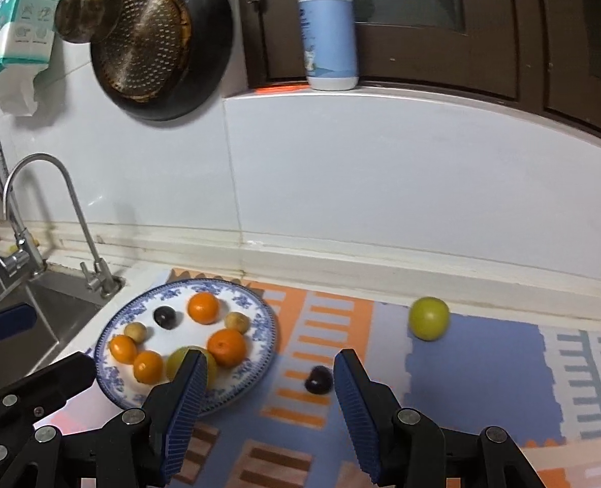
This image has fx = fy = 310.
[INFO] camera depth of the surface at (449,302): 15 inches.
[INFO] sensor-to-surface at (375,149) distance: 13 inches.
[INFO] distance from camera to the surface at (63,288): 18 inches.
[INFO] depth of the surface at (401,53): 13 inches.
